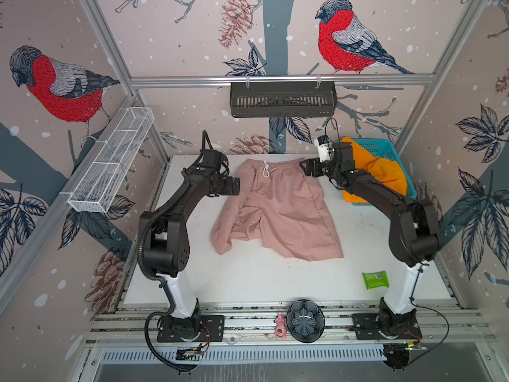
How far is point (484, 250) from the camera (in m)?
0.737
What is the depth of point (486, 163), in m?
0.716
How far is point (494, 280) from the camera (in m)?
0.707
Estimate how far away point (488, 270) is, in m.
0.738
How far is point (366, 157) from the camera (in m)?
1.163
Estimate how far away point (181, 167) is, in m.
1.199
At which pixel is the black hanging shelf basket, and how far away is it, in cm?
(317, 99), 95.5 cm
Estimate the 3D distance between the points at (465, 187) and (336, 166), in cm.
45.1
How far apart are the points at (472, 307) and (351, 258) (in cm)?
41.0
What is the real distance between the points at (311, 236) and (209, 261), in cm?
39.4
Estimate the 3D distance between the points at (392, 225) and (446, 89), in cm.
75.5
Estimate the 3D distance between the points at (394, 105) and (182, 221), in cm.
100.8
